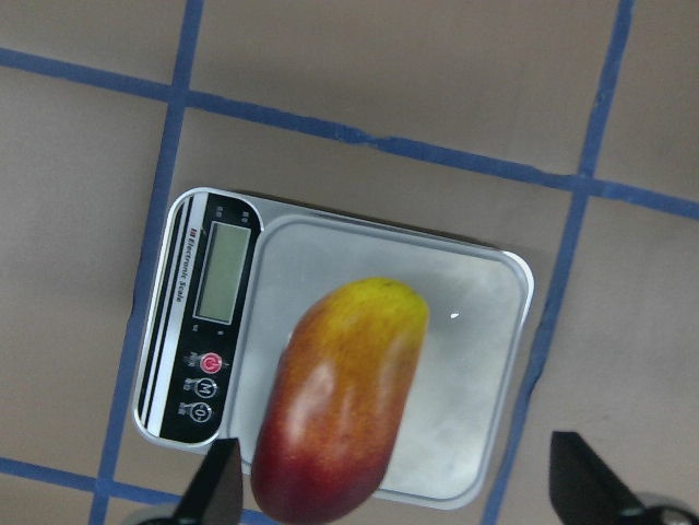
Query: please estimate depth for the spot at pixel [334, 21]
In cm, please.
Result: About 28.7 cm
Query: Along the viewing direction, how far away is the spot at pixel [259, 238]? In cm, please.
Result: About 26.3 cm
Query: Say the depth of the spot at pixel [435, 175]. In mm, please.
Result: About 296 mm
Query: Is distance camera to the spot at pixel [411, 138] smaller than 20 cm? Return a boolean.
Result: False
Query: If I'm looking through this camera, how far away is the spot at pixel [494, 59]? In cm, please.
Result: About 29.0 cm
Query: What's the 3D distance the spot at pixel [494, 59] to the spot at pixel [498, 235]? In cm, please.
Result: About 10.1 cm
